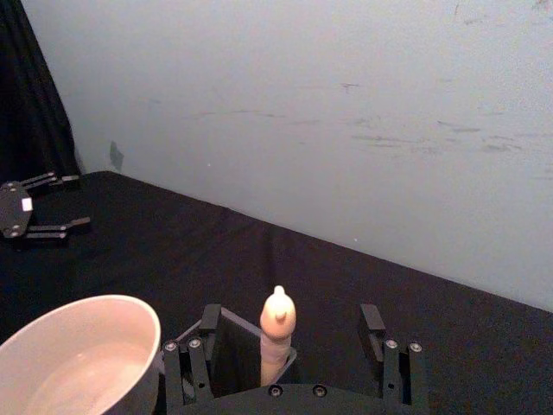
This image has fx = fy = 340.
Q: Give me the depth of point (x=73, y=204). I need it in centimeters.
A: around 68.4 centimeters
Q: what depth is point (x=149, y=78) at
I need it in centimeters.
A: around 60.9 centimeters
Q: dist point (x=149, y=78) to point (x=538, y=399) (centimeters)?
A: around 67.4 centimeters
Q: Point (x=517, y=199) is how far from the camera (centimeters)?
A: around 33.3 centimeters
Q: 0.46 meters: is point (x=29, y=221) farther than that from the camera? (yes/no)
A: no
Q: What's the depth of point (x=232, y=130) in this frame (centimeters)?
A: around 53.5 centimeters
